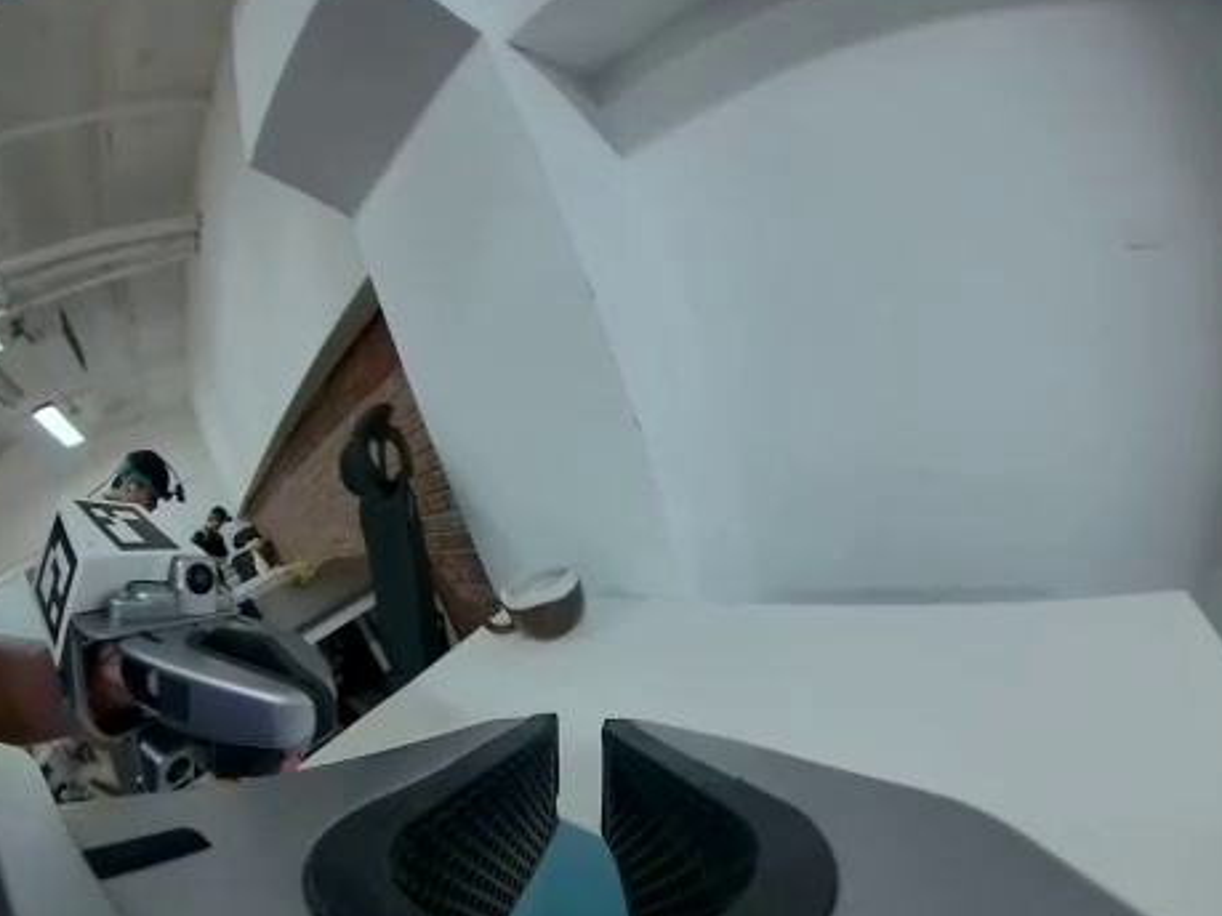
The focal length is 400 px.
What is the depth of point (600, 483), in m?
0.467
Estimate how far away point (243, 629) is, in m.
0.177
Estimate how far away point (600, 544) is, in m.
0.507
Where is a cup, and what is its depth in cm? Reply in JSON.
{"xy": [539, 603], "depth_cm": 45.5}
